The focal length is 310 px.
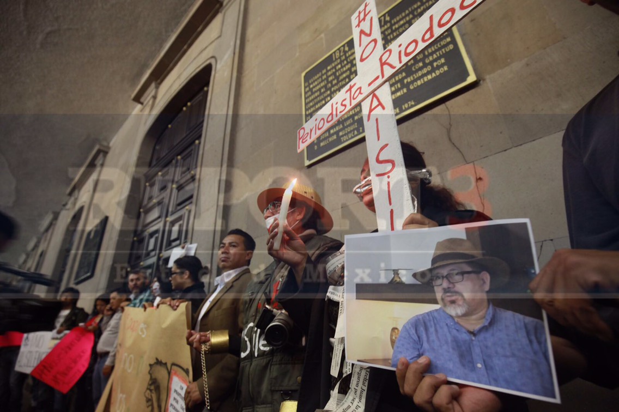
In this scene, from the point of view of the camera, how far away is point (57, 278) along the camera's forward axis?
349 inches

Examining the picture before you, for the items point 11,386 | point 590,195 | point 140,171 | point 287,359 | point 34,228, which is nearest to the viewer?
point 590,195

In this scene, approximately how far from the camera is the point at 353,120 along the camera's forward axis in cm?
230

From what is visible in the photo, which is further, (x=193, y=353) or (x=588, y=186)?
(x=193, y=353)

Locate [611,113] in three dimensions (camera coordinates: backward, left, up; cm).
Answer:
(-60, -59, 18)

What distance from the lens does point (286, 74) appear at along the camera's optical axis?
327 cm

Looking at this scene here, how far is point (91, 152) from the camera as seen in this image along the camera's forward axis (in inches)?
374

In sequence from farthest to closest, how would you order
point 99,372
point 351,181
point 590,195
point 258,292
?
point 99,372
point 351,181
point 258,292
point 590,195

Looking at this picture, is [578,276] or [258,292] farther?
[258,292]

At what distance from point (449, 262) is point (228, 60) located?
4612mm

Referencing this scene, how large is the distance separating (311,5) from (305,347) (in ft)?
11.2

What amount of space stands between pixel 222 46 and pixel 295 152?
9.80 ft

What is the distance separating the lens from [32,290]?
33.2 feet

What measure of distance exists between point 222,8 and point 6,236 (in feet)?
15.7

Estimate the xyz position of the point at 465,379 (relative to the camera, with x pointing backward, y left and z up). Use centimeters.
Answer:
(-50, -25, -28)

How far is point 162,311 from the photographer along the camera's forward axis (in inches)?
65.4

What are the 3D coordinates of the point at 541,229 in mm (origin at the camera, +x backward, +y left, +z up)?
(-1288, -969, -99)

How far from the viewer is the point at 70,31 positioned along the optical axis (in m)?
5.71

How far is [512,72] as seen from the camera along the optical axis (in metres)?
1.61

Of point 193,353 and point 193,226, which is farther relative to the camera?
point 193,226

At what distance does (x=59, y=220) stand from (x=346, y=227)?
1386cm

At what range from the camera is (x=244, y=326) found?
1.49 m

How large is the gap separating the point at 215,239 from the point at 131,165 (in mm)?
4596
